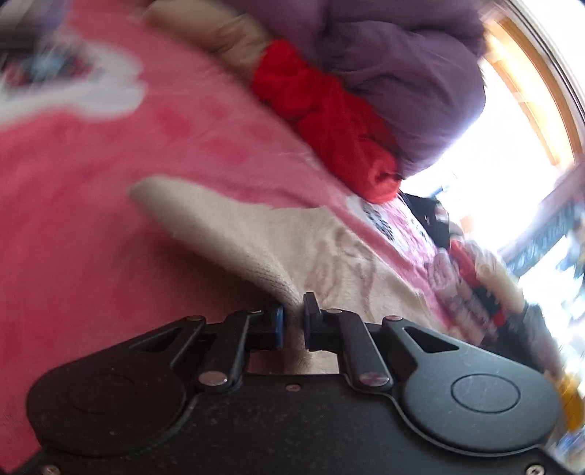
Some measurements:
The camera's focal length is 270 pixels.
Relative to the camera, is the point at (491, 78) nearer than the point at (208, 276)? Write 1 for yes and 0 for no. Answer: 0
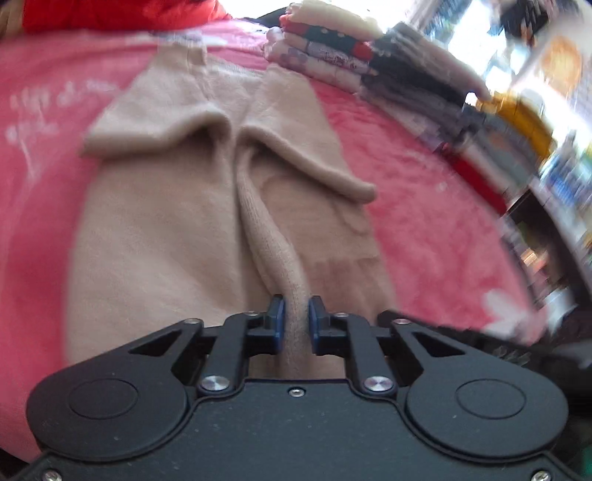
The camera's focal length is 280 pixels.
Relative to the camera, is the point at (487, 419) nearer than the beige sweater at (155, 229)? Write 1 for yes and 0 for no. Answer: 1
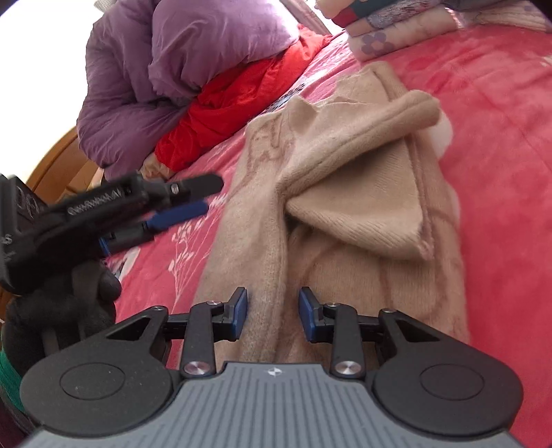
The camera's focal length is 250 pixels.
Relative to the camera, is the point at (383, 169) nearer than the point at (266, 129)? Write 1 for yes and 0 for no. Answer: 1
